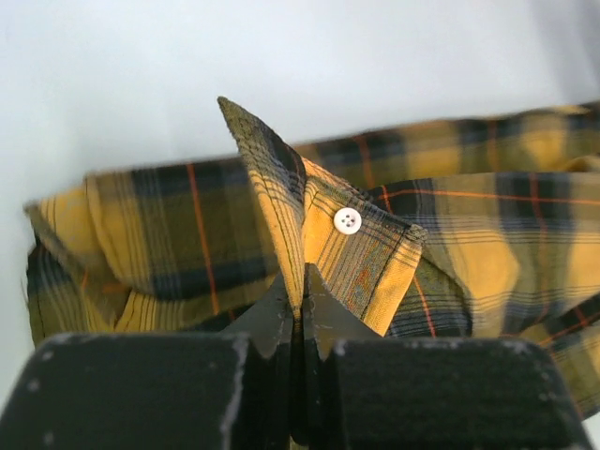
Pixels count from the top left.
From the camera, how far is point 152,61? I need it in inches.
Roughly 11.4 in.

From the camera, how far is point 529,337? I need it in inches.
Roughly 12.7 in.

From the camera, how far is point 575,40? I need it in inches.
Roughly 17.6 in.

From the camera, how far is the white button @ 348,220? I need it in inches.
Roughly 6.7 in.

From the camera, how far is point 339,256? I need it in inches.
Roughly 6.6 in.

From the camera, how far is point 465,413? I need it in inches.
Roughly 1.2 in.

